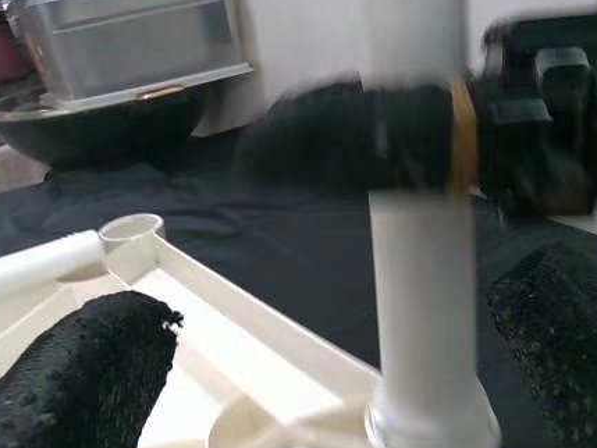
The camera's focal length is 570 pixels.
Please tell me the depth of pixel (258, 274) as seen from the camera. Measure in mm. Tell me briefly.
Pixel (258, 274) is at a depth of 430 millimeters.

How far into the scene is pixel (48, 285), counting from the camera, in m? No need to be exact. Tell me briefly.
The distance from the camera to pixel (48, 285) is 0.43 meters.

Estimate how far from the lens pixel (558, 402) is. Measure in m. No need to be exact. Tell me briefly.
Relative to the camera, pixel (558, 402) sits at a depth of 0.08 meters.

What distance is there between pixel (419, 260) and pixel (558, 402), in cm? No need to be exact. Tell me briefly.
The distance separating pixel (419, 260) and pixel (558, 402) is roughly 12 centimeters.

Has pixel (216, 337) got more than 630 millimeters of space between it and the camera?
no

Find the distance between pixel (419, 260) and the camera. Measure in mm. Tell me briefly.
Relative to the camera, pixel (419, 260) sits at a depth of 197 millimeters.

